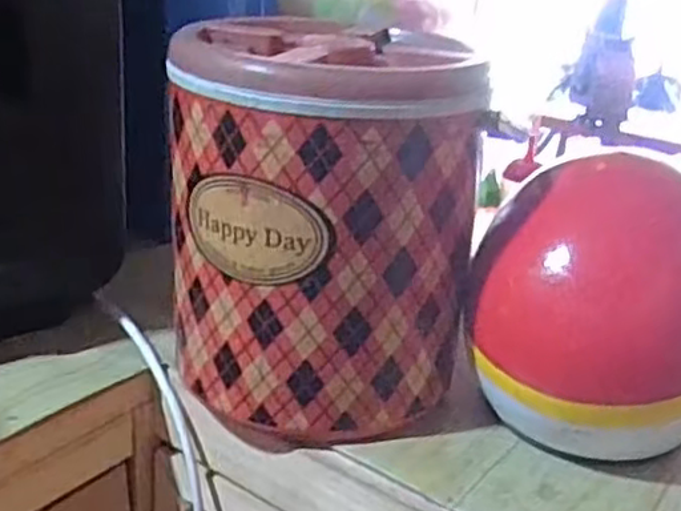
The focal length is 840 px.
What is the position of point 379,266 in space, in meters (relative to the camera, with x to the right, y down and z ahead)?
(0.031, 0.009, 0.664)

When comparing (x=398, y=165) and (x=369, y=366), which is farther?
(x=369, y=366)

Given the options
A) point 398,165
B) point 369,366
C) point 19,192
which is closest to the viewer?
point 398,165

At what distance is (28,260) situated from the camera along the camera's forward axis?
803mm

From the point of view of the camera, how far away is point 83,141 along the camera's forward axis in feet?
2.672

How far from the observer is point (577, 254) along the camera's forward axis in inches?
27.51

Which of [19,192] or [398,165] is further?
[19,192]

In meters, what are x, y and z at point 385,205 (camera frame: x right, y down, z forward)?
(0.034, -0.038, 0.642)

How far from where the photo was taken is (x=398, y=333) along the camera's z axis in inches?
27.37

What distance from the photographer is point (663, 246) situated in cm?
70.2

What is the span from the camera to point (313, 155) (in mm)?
619

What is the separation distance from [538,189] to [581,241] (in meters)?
0.070

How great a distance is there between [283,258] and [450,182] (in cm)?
14.5

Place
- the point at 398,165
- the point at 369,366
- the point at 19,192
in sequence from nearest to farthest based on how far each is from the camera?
the point at 398,165 → the point at 369,366 → the point at 19,192

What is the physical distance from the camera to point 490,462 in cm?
71.0

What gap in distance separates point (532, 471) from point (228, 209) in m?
0.336

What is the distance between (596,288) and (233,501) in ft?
1.297

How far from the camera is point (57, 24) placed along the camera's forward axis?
76.0 centimetres

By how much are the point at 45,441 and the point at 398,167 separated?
39.6 centimetres

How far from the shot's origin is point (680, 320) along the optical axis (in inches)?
26.90

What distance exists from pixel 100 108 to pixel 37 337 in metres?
0.233

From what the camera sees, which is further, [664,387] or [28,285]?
[28,285]

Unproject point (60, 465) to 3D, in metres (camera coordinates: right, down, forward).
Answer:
(-0.253, 0.189, 0.762)
